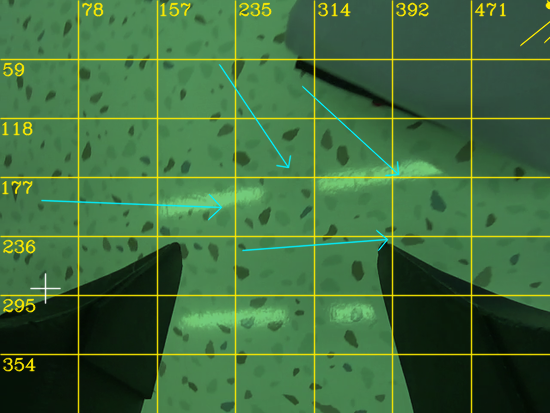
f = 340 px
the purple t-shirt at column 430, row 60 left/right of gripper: Right.
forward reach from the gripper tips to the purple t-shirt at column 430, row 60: 0.15 metres.
